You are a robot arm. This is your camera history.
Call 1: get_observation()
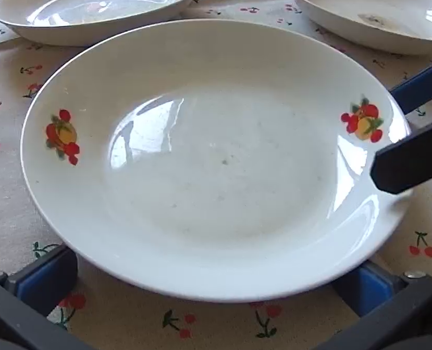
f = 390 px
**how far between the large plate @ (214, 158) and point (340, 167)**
6.2 cm

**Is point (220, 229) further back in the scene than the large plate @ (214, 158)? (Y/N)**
N

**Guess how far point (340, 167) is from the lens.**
18.5 cm

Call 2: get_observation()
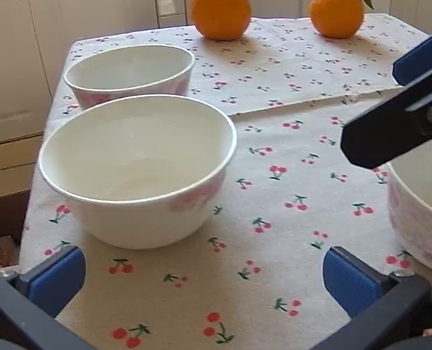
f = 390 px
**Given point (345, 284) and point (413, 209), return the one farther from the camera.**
point (413, 209)

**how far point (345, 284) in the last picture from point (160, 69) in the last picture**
27.7 cm

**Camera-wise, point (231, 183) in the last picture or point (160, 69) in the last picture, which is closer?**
point (231, 183) in the last picture

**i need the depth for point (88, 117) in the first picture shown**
19.3 cm

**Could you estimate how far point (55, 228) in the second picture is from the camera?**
23.3 cm

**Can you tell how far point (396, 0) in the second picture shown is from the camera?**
118.7 cm

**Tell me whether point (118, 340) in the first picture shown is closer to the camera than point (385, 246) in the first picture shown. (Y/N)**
Y

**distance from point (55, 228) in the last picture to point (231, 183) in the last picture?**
12.1 cm

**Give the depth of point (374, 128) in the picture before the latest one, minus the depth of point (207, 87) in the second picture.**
-20.2 cm

